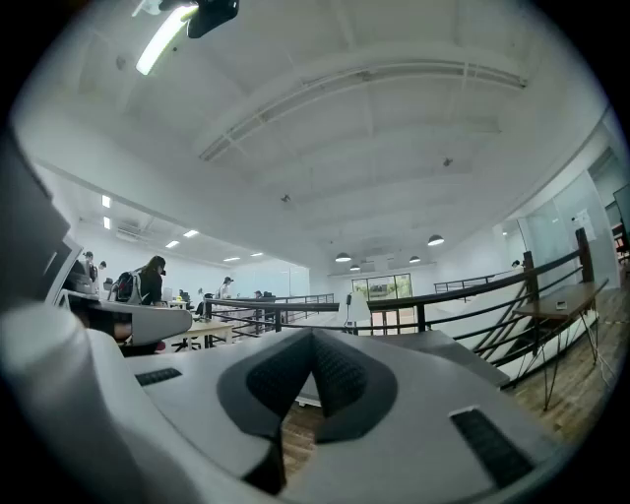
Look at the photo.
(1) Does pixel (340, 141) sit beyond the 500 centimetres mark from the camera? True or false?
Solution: false
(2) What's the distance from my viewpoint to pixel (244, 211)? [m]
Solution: I'd estimate 2.900 metres.
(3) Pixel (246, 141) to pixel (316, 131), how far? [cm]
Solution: It's about 115.4 centimetres.
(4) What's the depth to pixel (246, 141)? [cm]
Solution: 199.3 centimetres or so.
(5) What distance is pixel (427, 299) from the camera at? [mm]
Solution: Approximately 953 millimetres.
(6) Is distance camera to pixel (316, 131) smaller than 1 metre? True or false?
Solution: false
